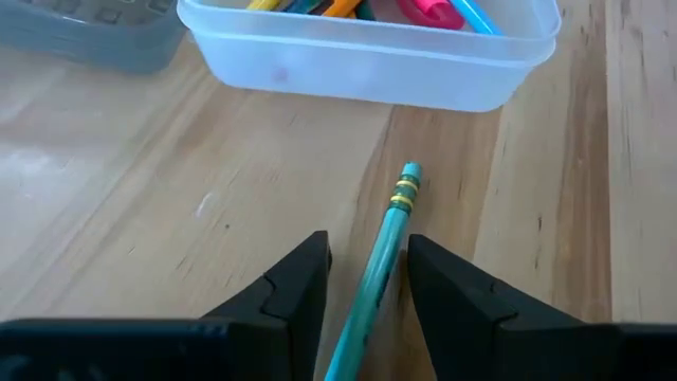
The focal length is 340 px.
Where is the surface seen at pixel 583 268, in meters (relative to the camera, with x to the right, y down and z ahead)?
(0.062, 0.019, 0.086)

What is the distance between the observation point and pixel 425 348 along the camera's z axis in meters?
0.08

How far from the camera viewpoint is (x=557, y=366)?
0.04 m

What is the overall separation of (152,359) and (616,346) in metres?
0.04

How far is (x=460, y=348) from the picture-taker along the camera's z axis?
0.06 m

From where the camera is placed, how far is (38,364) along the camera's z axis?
30 mm

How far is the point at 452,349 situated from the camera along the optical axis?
65mm

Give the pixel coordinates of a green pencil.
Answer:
(383, 249)

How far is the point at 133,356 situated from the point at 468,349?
0.05 meters

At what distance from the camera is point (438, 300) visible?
69 millimetres

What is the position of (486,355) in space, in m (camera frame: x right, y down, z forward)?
(0.023, 0.026, 0.054)

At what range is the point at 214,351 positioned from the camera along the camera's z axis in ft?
0.10

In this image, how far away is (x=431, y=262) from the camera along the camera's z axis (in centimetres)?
7.1
